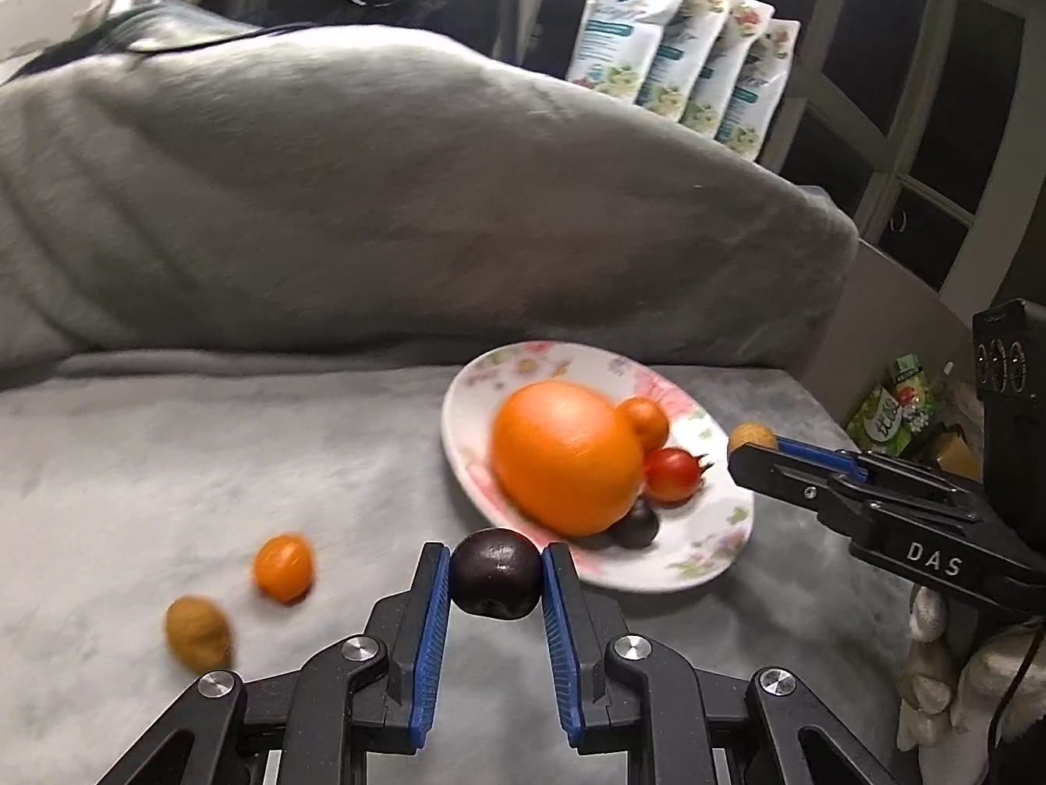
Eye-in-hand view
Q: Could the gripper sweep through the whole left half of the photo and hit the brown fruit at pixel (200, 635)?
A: yes
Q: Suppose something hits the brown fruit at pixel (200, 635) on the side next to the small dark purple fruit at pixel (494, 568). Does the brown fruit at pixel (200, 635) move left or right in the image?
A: left
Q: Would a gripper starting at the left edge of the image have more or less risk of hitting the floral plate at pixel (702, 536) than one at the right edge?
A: less
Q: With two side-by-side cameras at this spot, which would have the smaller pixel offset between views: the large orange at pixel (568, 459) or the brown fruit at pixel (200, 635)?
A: the large orange
